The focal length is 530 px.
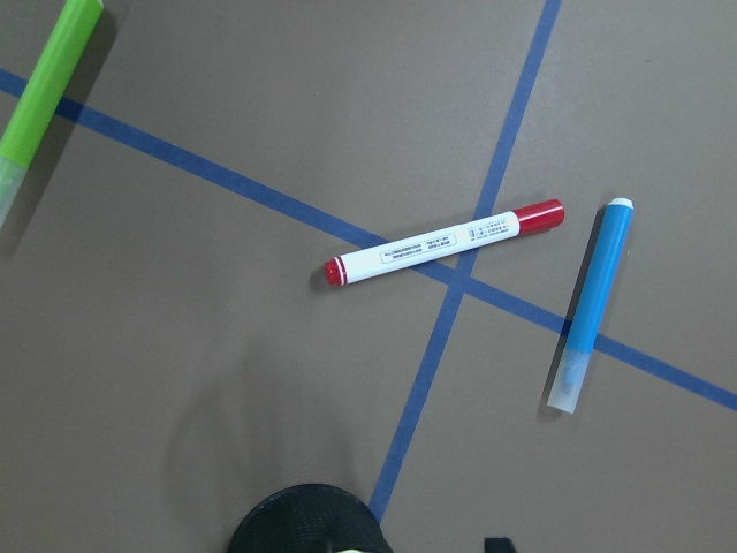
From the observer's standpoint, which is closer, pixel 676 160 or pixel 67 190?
pixel 67 190

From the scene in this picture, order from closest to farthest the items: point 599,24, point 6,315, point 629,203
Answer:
point 6,315
point 629,203
point 599,24

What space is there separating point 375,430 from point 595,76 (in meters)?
0.26

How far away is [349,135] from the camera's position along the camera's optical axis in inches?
11.97

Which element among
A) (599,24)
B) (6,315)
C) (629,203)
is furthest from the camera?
(599,24)

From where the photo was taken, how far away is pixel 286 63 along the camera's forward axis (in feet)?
0.99

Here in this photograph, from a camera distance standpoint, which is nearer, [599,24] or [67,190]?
[67,190]

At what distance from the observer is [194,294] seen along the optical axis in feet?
0.90

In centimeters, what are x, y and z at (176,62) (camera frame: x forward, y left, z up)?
(28.7, 10.3, 11.6)

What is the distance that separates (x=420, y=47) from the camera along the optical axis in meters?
0.32

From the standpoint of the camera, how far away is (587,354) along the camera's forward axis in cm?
30.8

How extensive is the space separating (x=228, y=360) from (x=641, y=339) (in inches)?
9.74

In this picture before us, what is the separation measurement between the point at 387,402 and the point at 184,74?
20.8 cm

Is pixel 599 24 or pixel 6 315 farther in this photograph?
pixel 599 24

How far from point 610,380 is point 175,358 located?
0.25m

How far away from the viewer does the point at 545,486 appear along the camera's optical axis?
0.998 ft

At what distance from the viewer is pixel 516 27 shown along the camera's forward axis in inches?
13.31

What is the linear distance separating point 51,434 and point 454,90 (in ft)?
0.93

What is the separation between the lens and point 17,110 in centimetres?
25.7

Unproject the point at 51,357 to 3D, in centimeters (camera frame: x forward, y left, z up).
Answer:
(25.6, 15.2, -3.8)

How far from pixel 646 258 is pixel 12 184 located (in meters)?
0.36

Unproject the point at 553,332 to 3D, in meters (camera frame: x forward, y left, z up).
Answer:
(0.318, -0.110, -0.032)

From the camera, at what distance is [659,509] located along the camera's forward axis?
318 millimetres
